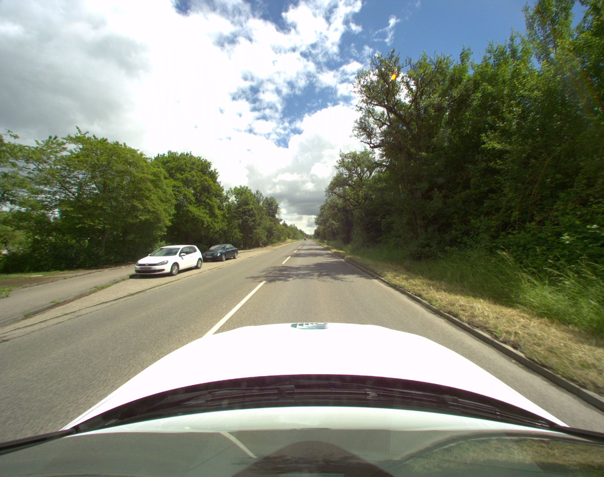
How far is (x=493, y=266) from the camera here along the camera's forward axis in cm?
598

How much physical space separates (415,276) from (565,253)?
361 centimetres

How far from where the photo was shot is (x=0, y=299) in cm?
644

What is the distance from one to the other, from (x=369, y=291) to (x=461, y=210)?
19.5 feet

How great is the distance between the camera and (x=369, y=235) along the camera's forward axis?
2189 cm

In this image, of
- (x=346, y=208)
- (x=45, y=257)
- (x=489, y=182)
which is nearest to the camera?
(x=489, y=182)

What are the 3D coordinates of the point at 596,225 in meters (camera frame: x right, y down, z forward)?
(6.84, -0.26, 5.32)

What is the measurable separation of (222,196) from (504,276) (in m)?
39.2

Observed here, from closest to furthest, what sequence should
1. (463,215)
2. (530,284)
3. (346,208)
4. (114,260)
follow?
(530,284) < (463,215) < (114,260) < (346,208)

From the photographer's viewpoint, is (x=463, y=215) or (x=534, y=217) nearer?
(x=534, y=217)

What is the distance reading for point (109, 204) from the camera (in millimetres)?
21165

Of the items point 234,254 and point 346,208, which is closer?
point 234,254

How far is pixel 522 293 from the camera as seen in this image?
494 centimetres

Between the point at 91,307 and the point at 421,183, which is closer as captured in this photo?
the point at 91,307

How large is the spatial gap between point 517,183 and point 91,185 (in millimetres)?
29990

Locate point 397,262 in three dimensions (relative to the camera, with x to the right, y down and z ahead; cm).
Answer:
(518, 143, 1277)

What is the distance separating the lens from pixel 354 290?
21.8 feet

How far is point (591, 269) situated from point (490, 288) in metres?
1.76

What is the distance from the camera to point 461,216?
9605 mm

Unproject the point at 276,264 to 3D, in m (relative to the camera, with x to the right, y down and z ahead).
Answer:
(-1.78, 1.64, 13.49)

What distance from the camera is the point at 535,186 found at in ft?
22.1

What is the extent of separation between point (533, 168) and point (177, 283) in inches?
506

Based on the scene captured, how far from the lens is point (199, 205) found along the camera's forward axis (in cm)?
3217
